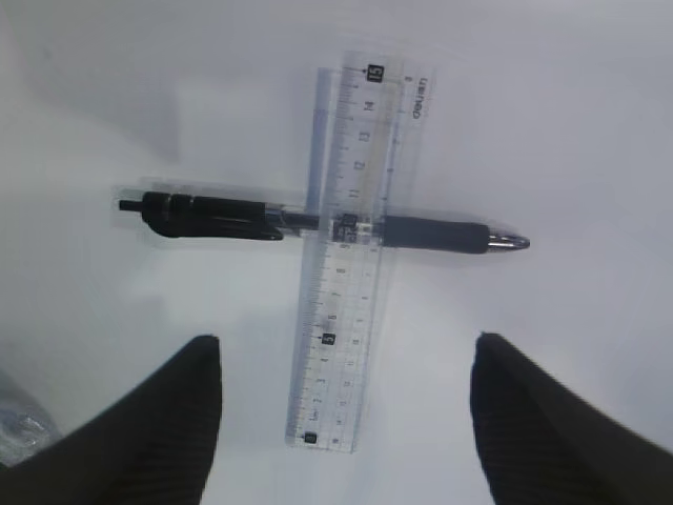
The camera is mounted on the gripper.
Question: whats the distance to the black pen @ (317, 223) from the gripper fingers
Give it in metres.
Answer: 0.076

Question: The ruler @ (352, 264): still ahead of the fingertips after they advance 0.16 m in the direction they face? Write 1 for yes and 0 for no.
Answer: 0

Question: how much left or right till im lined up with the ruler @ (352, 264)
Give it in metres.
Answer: 0.003 right

